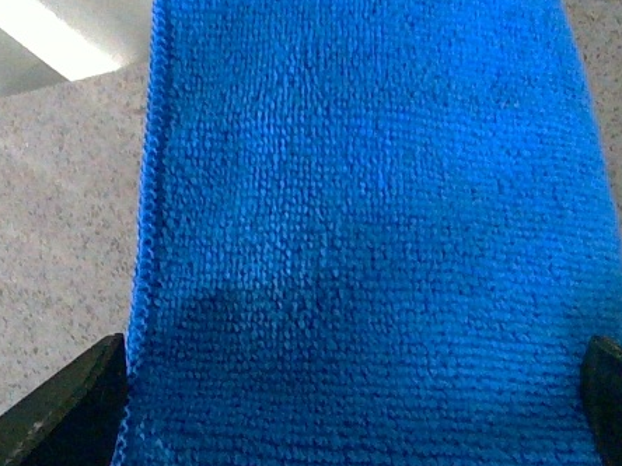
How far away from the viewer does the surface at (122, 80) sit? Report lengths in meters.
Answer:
0.401 m
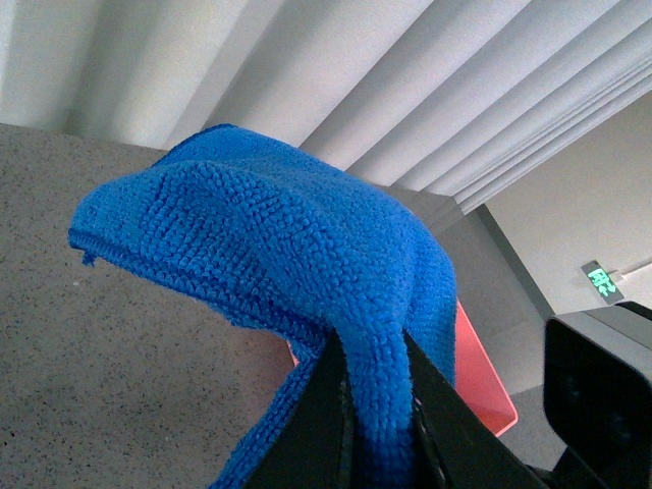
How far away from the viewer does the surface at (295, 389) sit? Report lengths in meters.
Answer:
0.088 m
